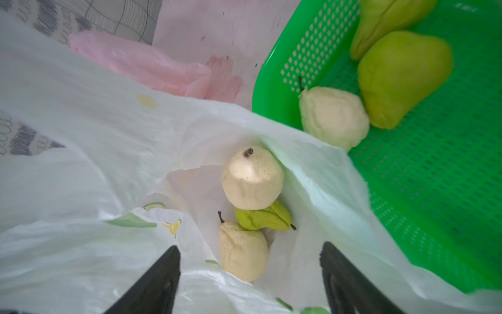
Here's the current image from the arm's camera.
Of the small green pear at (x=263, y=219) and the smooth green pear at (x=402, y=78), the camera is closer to the smooth green pear.
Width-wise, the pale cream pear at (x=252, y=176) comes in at 7.2 cm.
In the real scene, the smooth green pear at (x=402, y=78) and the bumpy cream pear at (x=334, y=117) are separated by 6.4 cm, point to point.
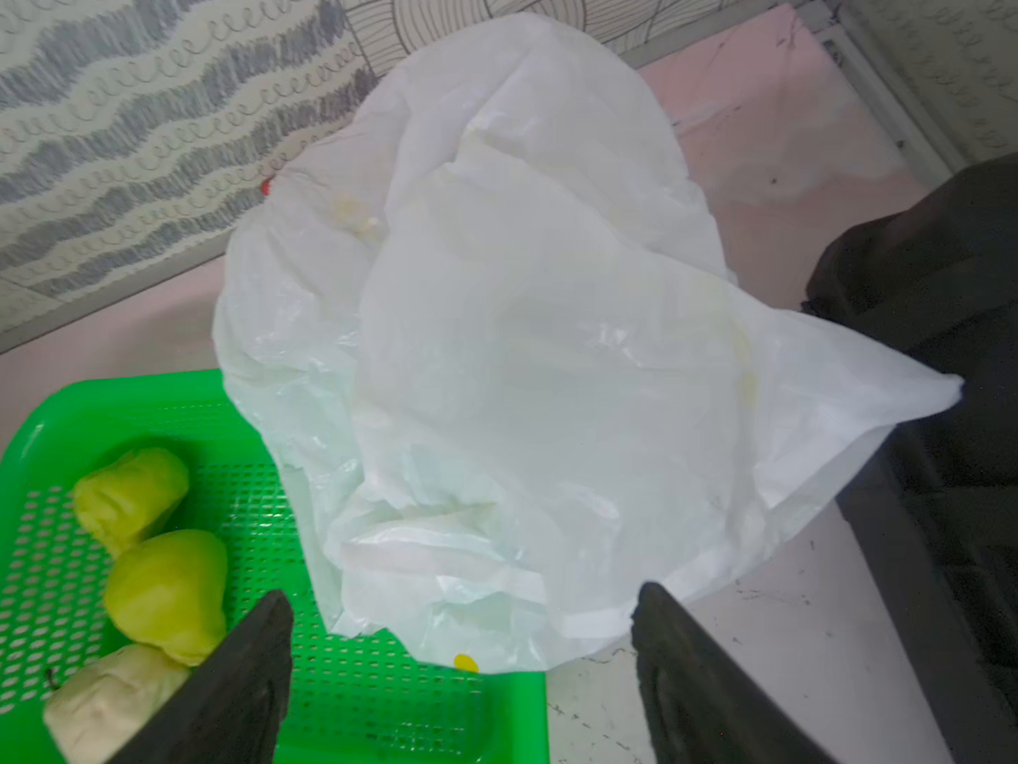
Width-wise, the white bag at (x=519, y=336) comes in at 30.0 cm.
